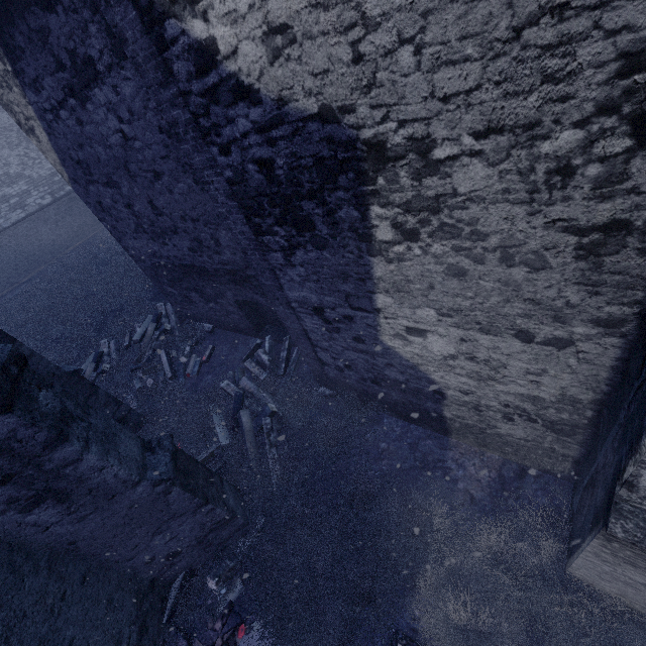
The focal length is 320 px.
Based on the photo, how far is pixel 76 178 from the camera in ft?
23.1

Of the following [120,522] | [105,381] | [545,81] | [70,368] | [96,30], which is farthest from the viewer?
[105,381]

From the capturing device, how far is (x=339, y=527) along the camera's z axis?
14.5 ft

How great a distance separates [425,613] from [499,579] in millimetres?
944

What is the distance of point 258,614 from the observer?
3.98m

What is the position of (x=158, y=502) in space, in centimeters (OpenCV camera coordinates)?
(-188, 205, 370)

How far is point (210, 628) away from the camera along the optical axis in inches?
164

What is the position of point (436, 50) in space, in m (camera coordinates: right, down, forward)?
(0.64, -1.52, 1.81)

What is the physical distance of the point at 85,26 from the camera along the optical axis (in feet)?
12.7

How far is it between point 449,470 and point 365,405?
160 cm

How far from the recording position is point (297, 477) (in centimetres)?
514

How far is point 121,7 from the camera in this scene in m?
2.68

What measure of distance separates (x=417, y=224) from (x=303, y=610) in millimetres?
4661

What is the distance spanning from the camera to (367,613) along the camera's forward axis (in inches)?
150

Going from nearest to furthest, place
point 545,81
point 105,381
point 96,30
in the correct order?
point 545,81 → point 96,30 → point 105,381

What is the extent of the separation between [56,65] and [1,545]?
6089mm

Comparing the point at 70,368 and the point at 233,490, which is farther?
the point at 70,368

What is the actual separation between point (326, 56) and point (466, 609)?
5195 mm

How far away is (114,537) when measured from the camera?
3623mm

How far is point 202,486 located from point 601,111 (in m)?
5.08

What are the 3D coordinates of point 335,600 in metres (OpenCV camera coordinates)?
(0.15, 3.35, 3.90)

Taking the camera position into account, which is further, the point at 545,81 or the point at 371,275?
the point at 371,275
